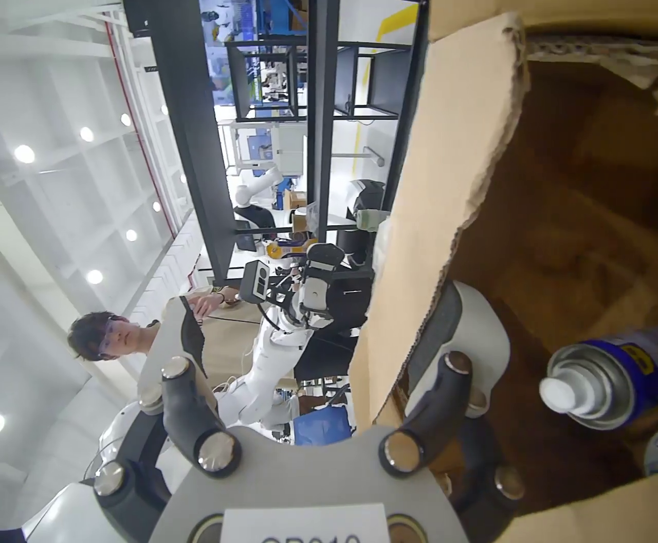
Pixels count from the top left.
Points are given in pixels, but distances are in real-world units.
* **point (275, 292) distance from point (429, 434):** 388 mm
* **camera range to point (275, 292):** 433 mm
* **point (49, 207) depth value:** 2892 mm
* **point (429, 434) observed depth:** 60 mm
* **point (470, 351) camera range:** 76 mm
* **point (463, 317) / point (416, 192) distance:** 72 mm
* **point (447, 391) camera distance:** 67 mm
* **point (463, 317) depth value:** 80 mm
